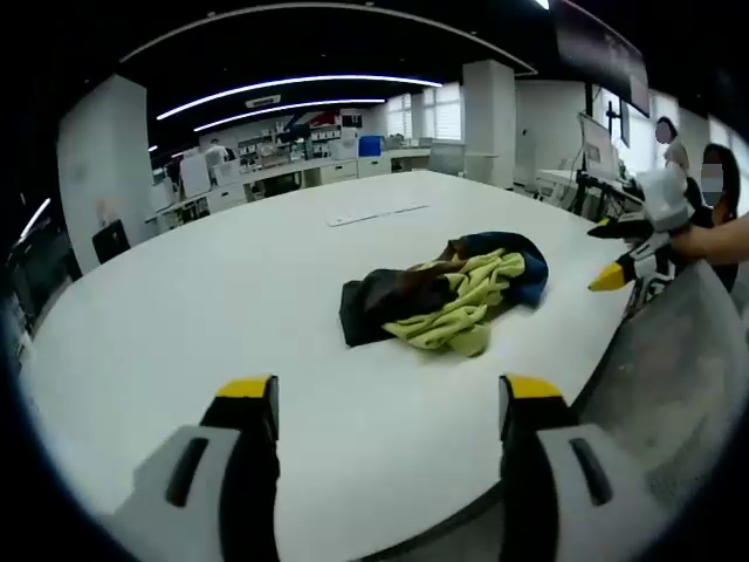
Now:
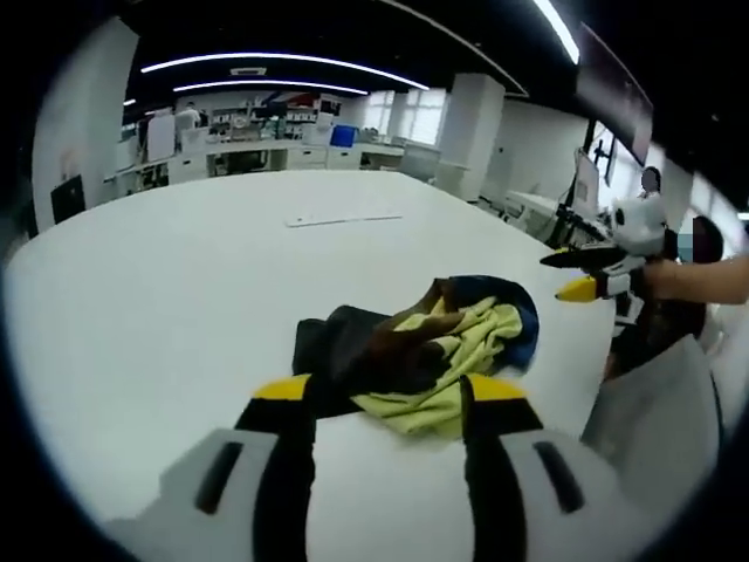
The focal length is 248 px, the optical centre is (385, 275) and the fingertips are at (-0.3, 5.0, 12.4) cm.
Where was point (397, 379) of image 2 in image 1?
[415, 306]
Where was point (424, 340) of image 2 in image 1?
[435, 276]
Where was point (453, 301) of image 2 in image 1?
[465, 254]
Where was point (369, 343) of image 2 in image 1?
[393, 285]
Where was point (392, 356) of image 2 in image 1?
[411, 291]
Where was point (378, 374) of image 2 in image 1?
[402, 307]
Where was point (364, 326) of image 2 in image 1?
[391, 277]
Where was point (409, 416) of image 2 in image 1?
[426, 333]
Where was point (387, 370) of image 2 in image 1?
[409, 302]
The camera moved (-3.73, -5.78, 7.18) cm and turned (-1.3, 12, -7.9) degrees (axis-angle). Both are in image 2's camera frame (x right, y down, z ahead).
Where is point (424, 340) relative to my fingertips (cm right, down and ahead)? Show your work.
Same point in image 1: (435, 276)
Lens distortion: small
Without the rotation = (435, 276) rotated by (1.3, -12, 7.9) degrees = (382, 274)
Shift in y = 274 − 340 = -66 px
Pixels from centre = 274 − 275 = -1 px
Depth = (focal length × move down − pixels from centre × move ahead) ÷ shift = (248 × (-5.78) − (-1) × 7.18) ÷ (-66) = (-1433.44 − (-7.18)) ÷ (-66) = -1426.26 ÷ (-66) = 21.6 cm
Right of the camera ≈ 3.5 cm
Down from the camera ≈ 5.8 cm
Offset = (right, down, depth) − fingertips = (3.5, 5.8, 21.6) − (-0.3, 5.0, 12.4) = (3.8, 0.8, 9.2) cm
Is that point where the fingertips would close? no
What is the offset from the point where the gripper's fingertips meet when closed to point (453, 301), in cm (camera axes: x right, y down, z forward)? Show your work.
Same point in image 1: (465, 254)
Lens distortion: small
Without the rotation = (465, 254) rotated by (1.3, -12, 7.9) degrees = (413, 257)
Shift in y = 257 − 301 = -44 px
Pixels from centre = 257 − 275 = -18 px
Depth = (focal length × move down − pixels from centre × move ahead) ÷ shift = (248 × (-5.78) − (-18) × 7.18) ÷ (-44) = (-1433.44 − (-129.24)) ÷ (-44) = -1304.2 ÷ (-44) = 29.6 cm
Right of the camera ≈ 8.3 cm
Down from the camera ≈ 3.2 cm
Offset = (right, down, depth) − fingertips = (8.3, 3.2, 29.6) − (-0.3, 5.0, 12.4) = (8.6, -1.8, 17.2) cm
Is that point where the fingertips would close? no
